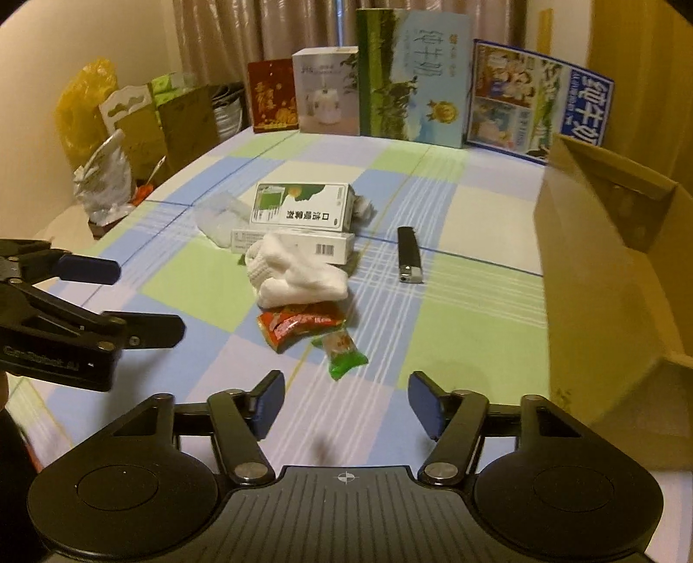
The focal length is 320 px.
Looking at this photo, what's the depth of the surface at (575, 147)? -> About 29.3 cm.
Looking at this photo, what's the depth of the surface at (482, 247)? -> About 34.9 cm.
Looking at this photo, what's the depth of the surface at (236, 434)? -> About 7.2 cm.
Looking at this photo, what's the depth of the surface at (200, 361)? -> About 25.7 cm.
Looking at this photo, what's the depth of the surface at (179, 161)? -> About 110.8 cm.
